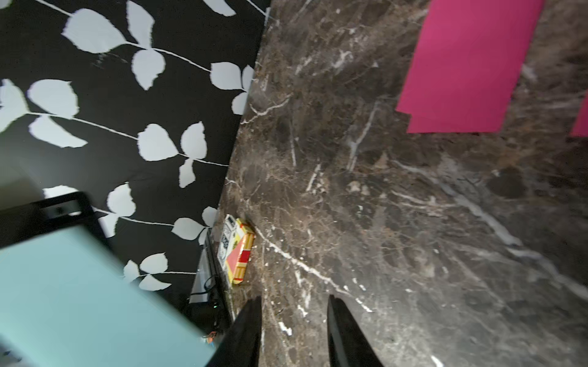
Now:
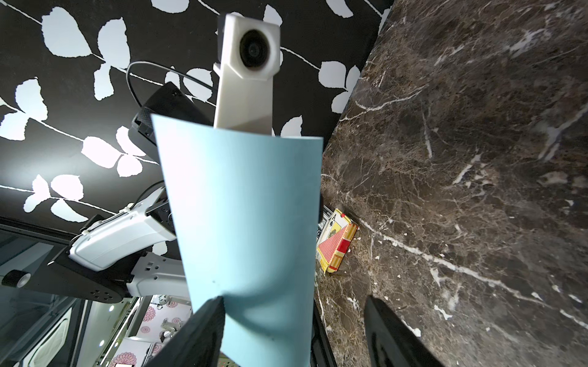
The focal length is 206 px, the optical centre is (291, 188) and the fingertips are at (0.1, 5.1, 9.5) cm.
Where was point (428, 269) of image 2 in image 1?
[294, 272]
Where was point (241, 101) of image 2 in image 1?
out of view
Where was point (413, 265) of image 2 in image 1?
[286, 269]
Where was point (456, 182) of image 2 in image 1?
[308, 189]
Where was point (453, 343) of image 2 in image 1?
[308, 337]
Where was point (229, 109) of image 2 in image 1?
out of view
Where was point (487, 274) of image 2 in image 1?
[324, 273]
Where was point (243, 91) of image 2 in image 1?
out of view
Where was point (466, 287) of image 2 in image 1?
[314, 286]
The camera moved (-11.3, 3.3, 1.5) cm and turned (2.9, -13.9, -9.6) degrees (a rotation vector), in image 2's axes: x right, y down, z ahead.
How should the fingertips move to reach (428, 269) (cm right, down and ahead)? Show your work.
Same point in image 1: (294, 272)
Lens distortion: small
With the camera's turn undone = (294, 272) rotated by (-2.9, 13.9, 9.6) degrees = (330, 290)
Parallax in x = 330 - 428 = -98 px
Pixels from centre = 330 - 291 = 39 px
Depth = (focal length · move right - pixels from centre · move ahead) / parallax = (206 · (-11.3) - 39 · 1.5) / (-98) = (-2327.8 - 58.5) / (-98) = -2386.3 / (-98) = 24.4 cm
Right of the camera ≈ 16.4 cm
Down from the camera ≈ 9.0 cm
Offset = (right, down, depth) - fingertips = (16.4, 9.0, 24.4) - (0.1, 5.1, 9.5) = (16.3, 3.9, 14.9) cm
Between the fingers? no
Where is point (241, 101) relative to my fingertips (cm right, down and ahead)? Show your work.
Same point in image 1: out of view, so can't triangulate
Depth ≈ 13.7 cm
Right of the camera ≈ -3.3 cm
Down from the camera ≈ -5.4 cm
Offset = (right, down, depth) - fingertips = (-3.3, -5.4, 13.7) - (0.1, 5.1, 9.5) = (-3.4, -10.5, 4.2) cm
Between the fingers? no
